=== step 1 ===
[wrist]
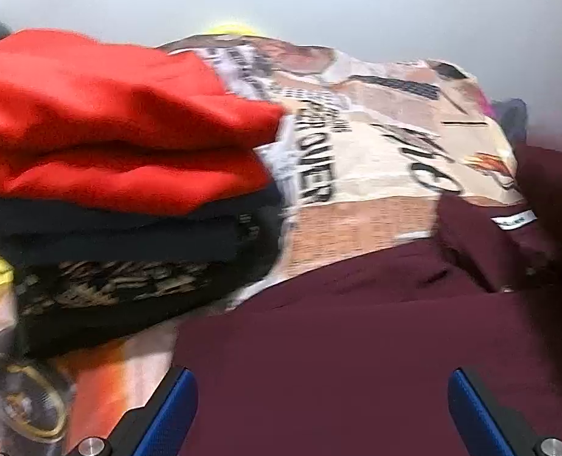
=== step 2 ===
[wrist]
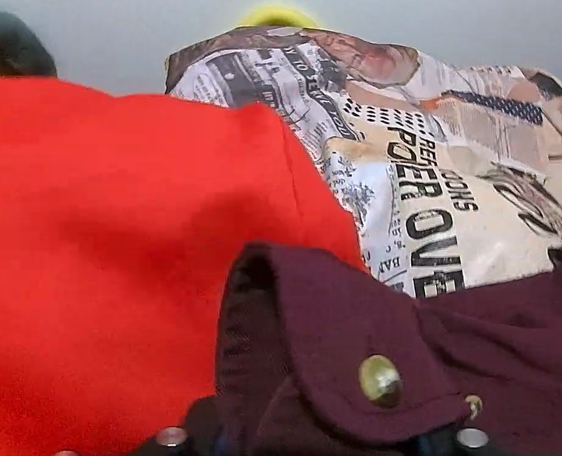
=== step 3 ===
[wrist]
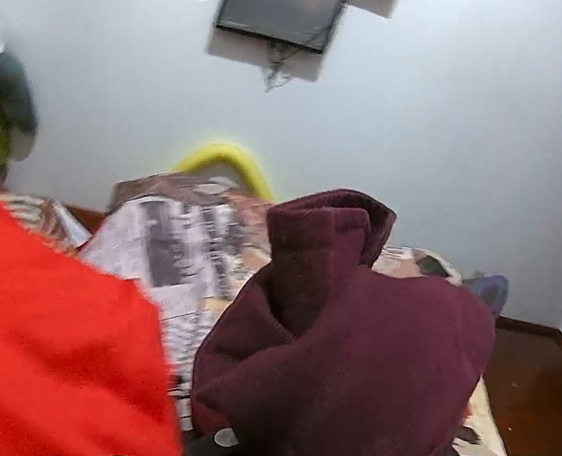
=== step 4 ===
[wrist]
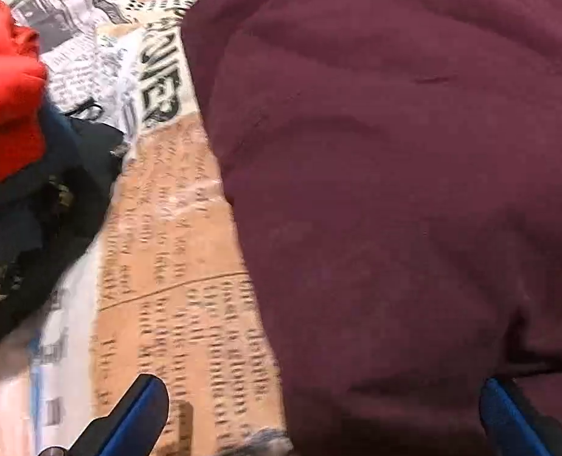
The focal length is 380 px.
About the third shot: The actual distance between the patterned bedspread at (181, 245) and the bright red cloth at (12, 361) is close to 40 centimeters.
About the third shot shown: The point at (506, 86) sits 122 centimeters from the camera.
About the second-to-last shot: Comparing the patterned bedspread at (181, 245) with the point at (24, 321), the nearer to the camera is the point at (24, 321).
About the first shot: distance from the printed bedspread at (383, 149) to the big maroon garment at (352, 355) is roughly 27 centimeters
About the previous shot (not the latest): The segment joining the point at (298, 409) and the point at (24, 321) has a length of 23 centimeters.
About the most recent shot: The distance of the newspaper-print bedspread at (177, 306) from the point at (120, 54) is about 32 centimeters.
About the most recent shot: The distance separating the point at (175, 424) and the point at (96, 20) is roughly 50 centimeters.
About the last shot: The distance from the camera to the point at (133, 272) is 18 centimeters.
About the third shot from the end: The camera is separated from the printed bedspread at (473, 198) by 31 centimeters.
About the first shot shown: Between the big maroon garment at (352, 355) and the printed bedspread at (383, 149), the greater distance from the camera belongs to the printed bedspread.
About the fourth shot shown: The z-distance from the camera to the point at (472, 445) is 9 centimeters.
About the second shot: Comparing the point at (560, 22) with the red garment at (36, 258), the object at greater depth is the point at (560, 22).
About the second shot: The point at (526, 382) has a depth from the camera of 15 centimeters.
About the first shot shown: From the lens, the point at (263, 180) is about 28 centimeters away.
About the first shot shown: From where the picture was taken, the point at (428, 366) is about 21 centimeters away.
